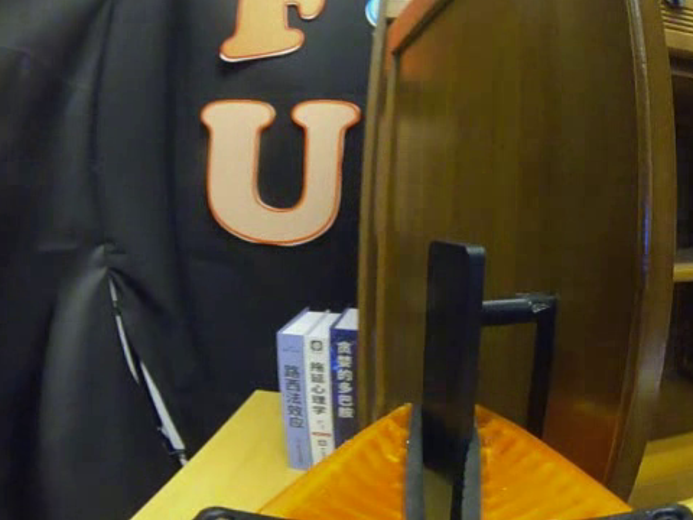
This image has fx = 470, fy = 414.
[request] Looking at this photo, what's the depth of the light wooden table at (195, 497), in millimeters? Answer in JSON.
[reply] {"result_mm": 436}
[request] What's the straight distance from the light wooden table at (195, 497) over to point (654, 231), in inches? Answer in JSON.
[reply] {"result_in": 20.7}
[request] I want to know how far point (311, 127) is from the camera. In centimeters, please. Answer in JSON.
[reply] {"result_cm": 70.6}
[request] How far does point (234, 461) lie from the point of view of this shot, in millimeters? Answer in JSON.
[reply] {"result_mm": 533}
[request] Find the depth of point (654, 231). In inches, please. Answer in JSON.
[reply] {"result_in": 4.3}
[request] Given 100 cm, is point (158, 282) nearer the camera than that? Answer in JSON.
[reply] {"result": true}
